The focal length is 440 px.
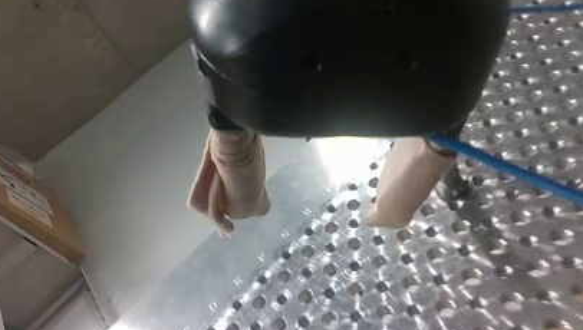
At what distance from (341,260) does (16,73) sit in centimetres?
221.0

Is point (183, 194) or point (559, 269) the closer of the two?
point (559, 269)

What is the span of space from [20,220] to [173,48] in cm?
138.9

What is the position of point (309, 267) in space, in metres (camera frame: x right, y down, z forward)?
(0.010, 0.058, 0.246)

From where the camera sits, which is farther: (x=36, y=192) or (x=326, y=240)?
(x=36, y=192)

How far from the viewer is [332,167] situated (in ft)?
0.964

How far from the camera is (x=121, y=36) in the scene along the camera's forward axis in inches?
86.82

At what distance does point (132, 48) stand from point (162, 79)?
0.257m

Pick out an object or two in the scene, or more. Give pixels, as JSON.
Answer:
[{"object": "blue cable", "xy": [514, 171]}]

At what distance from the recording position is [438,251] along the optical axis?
8.67 inches

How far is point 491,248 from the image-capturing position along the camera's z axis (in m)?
0.211

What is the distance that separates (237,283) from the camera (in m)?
0.260

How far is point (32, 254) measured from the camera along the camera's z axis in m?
1.297

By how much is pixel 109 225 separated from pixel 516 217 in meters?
1.529

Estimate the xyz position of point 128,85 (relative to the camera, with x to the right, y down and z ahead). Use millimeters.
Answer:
(-850, -415, 2314)

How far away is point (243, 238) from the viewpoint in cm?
28.3

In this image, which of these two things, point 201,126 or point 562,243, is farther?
point 201,126

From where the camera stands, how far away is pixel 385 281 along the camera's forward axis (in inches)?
8.72
